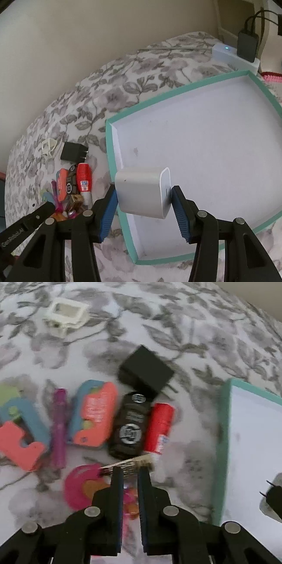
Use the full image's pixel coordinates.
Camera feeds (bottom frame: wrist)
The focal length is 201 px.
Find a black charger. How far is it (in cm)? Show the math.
Pixel: (146, 373)
Edges: (126, 358), (162, 389)
Size in pixels = √((162 − 126)² + (389 − 358)²) = 48 px
True size ≈ 5.0 cm
Depth = focal length × true size / size in pixels = 201 × 5.0 / 48 = 20.9 cm
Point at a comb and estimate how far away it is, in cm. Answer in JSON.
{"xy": [129, 466], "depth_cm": 16.7}
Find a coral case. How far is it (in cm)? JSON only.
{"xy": [93, 415], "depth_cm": 18.9}
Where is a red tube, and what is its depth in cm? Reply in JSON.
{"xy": [160, 425], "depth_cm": 19.5}
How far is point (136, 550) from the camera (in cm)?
17.4
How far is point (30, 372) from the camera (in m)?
0.215
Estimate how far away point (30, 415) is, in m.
0.185
